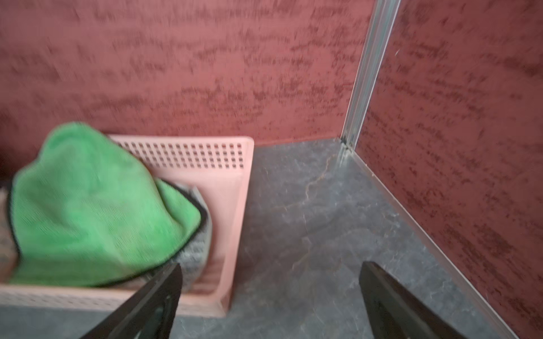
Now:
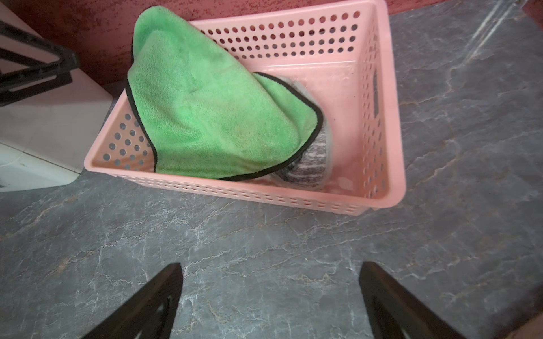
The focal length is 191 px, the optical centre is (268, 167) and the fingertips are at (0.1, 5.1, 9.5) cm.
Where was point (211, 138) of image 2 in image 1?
[97, 239]
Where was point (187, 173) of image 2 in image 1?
[50, 282]
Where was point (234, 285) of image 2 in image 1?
out of view
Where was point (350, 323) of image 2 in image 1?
out of view
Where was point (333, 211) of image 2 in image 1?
[199, 314]
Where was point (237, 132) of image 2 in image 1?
[121, 233]
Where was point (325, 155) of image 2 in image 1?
[202, 254]
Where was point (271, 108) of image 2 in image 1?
[158, 211]
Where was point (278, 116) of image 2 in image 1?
[163, 218]
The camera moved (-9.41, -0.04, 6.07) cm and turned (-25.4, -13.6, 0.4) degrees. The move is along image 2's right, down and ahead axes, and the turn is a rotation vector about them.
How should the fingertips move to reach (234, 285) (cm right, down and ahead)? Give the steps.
Match in image 1: out of view, so can't triangulate
Depth ≈ 22.0 cm
Right of the camera ≈ -3.9 cm
Down from the camera ≈ 12.7 cm
Offset = (right, down, depth) - fingertips = (-3.9, 12.7, 22.0) - (0.1, 5.1, 9.5) = (-4.0, 7.6, 12.5) cm
Between the fingers? no
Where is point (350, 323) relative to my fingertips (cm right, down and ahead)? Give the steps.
Match in image 1: out of view, so can't triangulate
Depth ≈ 18.6 cm
Right of the camera ≈ 8.0 cm
Down from the camera ≈ 14.3 cm
Offset = (right, down, depth) - fingertips = (8.0, 14.3, 18.6) - (0.1, 5.1, 9.5) = (7.9, 9.2, 9.1) cm
Between the fingers? no
